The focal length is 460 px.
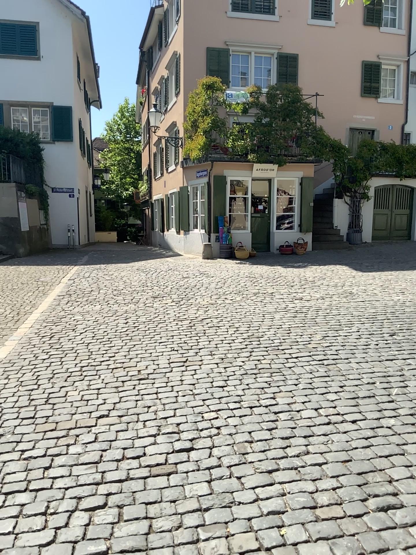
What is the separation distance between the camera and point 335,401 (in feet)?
12.0

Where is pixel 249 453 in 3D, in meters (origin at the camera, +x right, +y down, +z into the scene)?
(0.26, 1.13, 2.96)

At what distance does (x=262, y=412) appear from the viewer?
3.54 m

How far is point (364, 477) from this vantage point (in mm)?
2674

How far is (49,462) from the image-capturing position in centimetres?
294

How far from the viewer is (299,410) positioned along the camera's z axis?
356 cm

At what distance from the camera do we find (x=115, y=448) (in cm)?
309

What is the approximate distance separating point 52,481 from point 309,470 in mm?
1526

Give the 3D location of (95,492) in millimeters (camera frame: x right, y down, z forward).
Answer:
(-642, 1223, 2615)

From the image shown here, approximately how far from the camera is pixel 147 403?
3.83 m

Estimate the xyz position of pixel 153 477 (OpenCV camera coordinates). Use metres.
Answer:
(-0.33, 1.19, 2.74)

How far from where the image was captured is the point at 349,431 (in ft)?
10.5

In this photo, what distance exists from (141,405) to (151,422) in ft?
1.18

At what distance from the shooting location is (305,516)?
7.71ft
